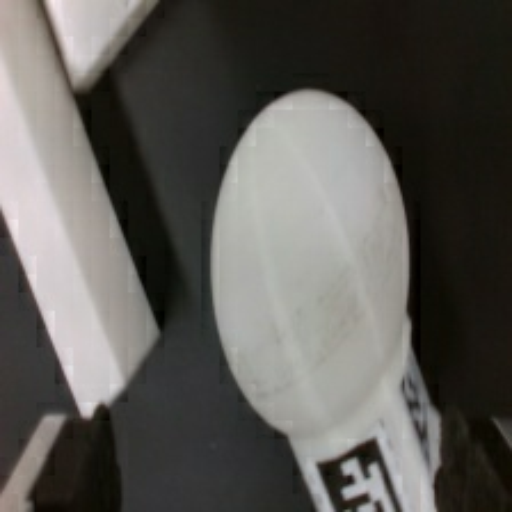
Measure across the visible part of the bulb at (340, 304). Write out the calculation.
True size ≈ 5.2 cm
Endpoints: (217, 326), (408, 293)
Size in pixels = sqrt((408 - 217)^2 + (326 - 293)^2) = 194 px
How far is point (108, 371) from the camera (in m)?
0.131
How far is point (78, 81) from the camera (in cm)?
14.4
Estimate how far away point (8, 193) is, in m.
0.129
